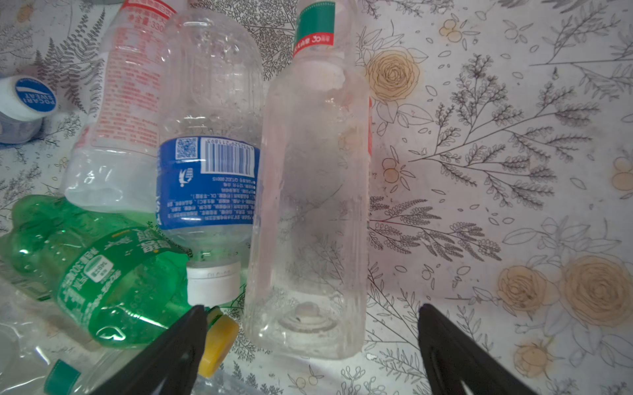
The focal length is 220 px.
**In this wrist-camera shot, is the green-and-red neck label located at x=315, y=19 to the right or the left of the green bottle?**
right

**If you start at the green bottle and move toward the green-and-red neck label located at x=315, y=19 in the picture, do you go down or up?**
up

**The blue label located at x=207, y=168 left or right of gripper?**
left

